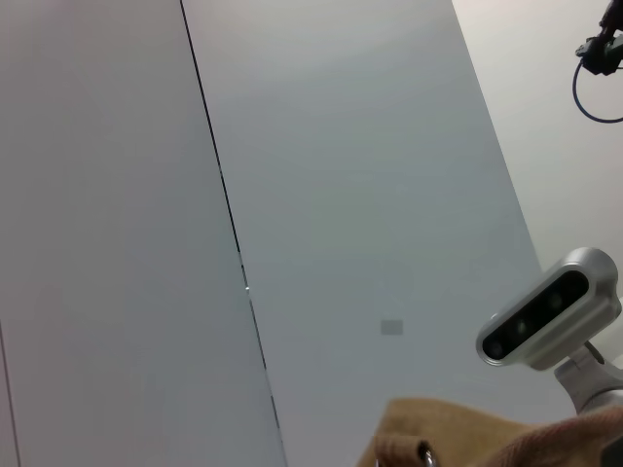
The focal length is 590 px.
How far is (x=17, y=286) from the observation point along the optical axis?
553 millimetres

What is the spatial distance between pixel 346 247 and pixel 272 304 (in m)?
0.136

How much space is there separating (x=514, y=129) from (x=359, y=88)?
2.480 ft

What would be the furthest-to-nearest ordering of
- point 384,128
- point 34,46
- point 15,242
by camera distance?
point 384,128 > point 34,46 > point 15,242

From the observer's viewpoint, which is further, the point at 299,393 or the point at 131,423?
the point at 299,393

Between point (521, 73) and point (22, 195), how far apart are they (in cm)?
121.7

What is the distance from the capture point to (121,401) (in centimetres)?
61.2

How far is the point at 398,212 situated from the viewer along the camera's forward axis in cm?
78.1

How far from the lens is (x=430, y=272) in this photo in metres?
0.757

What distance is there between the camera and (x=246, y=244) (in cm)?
86.9

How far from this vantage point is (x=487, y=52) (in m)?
1.476

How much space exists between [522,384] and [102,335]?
47.7 centimetres

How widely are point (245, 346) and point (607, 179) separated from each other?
3.202 ft

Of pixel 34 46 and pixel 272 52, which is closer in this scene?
pixel 34 46

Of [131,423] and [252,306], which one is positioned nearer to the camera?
[131,423]

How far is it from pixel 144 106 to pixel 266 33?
221mm

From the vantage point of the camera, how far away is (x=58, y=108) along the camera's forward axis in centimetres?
67.1

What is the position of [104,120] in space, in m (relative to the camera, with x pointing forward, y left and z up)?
(0.729, 0.245, 0.142)

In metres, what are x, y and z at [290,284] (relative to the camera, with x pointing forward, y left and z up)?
(0.834, 0.020, -0.068)

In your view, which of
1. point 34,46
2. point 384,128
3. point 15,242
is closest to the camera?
point 15,242

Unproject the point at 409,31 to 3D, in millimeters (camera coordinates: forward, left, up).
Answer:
(796, -139, 273)

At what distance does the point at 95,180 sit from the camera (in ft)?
2.242

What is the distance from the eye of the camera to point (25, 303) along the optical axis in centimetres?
55.6
